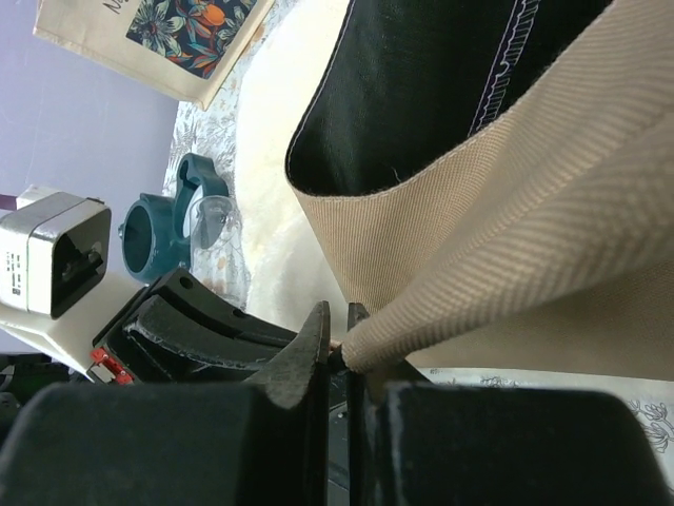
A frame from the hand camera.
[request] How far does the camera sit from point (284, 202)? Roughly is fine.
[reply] Its depth is about 14 in.
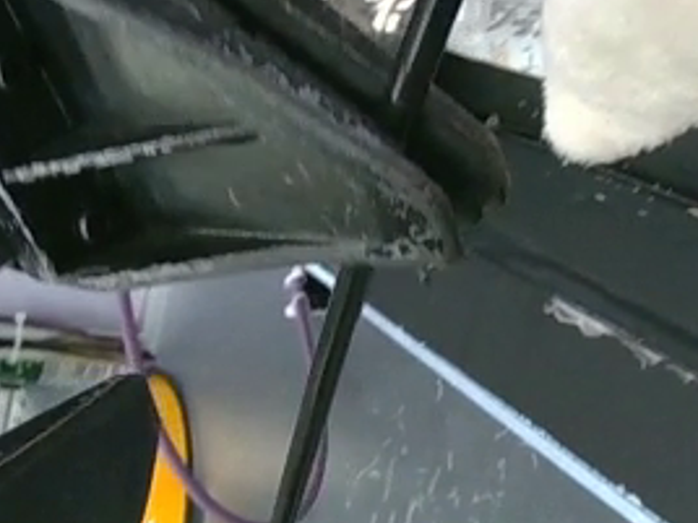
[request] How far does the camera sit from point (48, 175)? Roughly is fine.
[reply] Its depth is about 7 in.
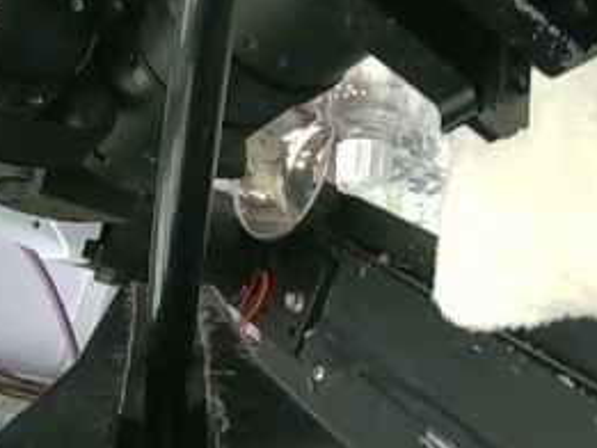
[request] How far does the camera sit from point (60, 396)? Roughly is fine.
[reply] Its depth is about 4 in.
